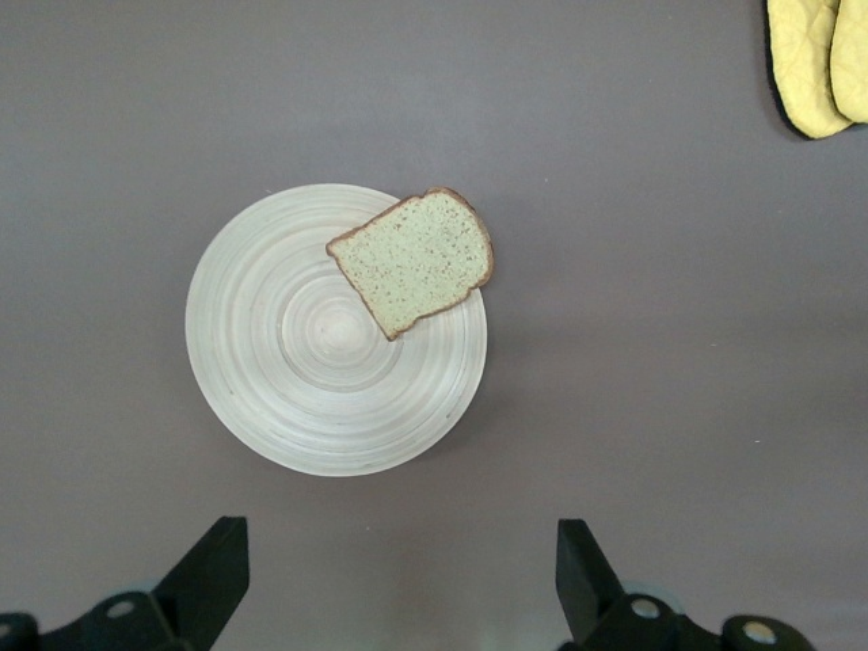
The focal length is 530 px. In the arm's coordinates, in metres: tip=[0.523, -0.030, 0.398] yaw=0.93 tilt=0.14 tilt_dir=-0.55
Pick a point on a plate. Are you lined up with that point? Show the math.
Plate: at (296, 369)
Where the gripper would land: (422, 311)
Error right in the image ≈ -0.136 m
Error up in the image ≈ -0.067 m
Image right, in the arm's axes = (cos(yaw), sin(yaw)) = (cos(0.93), sin(0.93)) = (0.598, 0.802)
Image up, in the arm's axes = (-sin(yaw), cos(yaw)) = (-0.802, 0.598)
Move = error right · image right + error up · image up = -0.136 · (0.598, 0.802) + (-0.067) · (-0.802, 0.598) = (-0.028, -0.149) m
Target = tip + move = (0.523, -0.030) + (-0.028, -0.149) = (0.495, -0.179) m
Distance to move = √((-0.028)² + (-0.149)²) = 0.152 m
Lined up (within 0.02 m)? 0.152 ≥ 0.02, so no
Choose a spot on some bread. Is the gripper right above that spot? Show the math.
Bread: at (421, 257)
Where the gripper would land: (422, 311)
Error right in the image ≈ 0.000 m
Error up in the image ≈ 0.054 m
Image right, in the arm's axes = (cos(yaw), sin(yaw)) = (cos(0.93), sin(0.93)) = (0.598, 0.802)
Image up, in the arm's axes = (-sin(yaw), cos(yaw)) = (-0.802, 0.598)
Move = error right · image right + error up · image up = 0.000 · (0.598, 0.802) + 0.054 · (-0.802, 0.598) = (-0.043, 0.032) m
Target = tip + move = (0.523, -0.030) + (-0.043, 0.032) = (0.480, 0.002) m
Distance to move = √((-0.043)² + 0.032²) = 0.054 m
Lined up (within 0.02 m)? 0.054 ≥ 0.02, so no
